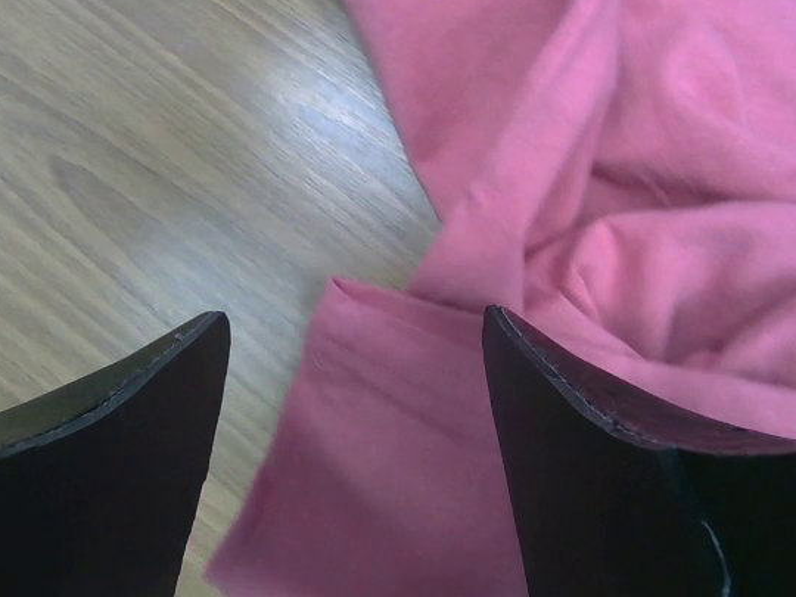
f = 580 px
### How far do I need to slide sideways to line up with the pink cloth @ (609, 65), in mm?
right 72 millimeters

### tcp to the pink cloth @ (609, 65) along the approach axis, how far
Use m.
~0.064 meters

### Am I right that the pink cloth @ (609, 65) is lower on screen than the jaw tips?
no

